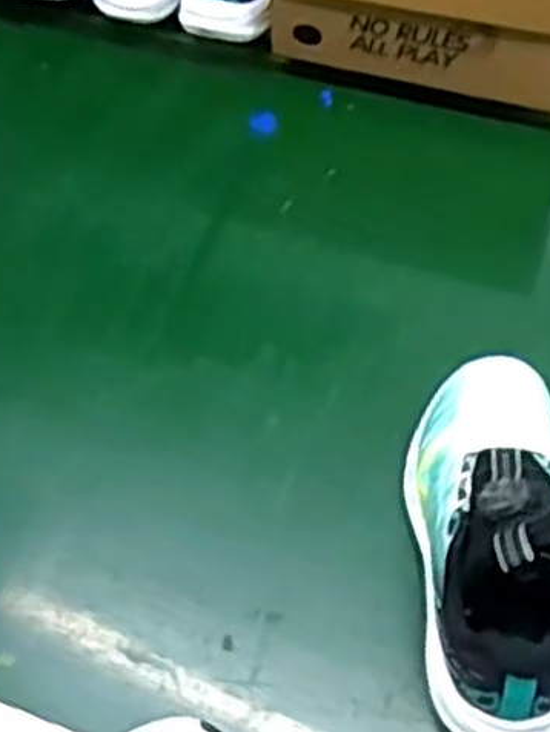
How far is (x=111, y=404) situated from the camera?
0.726 meters

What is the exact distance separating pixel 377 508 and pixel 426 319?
15.1cm

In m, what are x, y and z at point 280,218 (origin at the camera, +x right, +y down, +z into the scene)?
(0.004, -0.114, 0.818)

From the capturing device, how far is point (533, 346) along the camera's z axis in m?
0.753

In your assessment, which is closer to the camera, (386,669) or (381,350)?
(386,669)

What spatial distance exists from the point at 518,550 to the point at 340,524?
162mm

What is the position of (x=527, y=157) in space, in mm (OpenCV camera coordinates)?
(201, -167, 853)

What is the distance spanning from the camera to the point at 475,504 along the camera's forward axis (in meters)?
0.598

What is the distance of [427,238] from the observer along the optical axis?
2.669ft

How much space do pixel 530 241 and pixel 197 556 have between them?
348mm

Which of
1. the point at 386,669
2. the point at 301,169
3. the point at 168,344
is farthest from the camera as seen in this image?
the point at 301,169

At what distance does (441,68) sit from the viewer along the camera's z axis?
0.816 m

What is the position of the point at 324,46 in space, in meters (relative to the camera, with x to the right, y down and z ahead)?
(0.040, -0.255, 0.837)

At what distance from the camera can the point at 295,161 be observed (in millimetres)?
850

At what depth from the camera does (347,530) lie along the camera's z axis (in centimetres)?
68.6

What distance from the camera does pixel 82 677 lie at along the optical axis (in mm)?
642

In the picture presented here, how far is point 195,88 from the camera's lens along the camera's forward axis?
0.900 m

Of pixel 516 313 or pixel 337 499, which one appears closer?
pixel 337 499

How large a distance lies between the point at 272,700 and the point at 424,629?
10.0 centimetres

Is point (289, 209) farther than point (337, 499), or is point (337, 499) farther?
point (289, 209)

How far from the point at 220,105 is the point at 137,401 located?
296mm

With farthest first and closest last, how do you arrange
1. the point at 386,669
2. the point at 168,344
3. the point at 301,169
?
the point at 301,169, the point at 168,344, the point at 386,669

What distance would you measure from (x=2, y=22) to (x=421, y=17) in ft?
1.287
